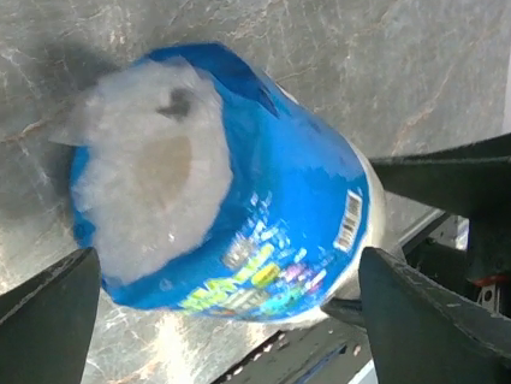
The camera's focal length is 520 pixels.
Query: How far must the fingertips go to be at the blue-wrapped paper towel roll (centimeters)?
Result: 3.9
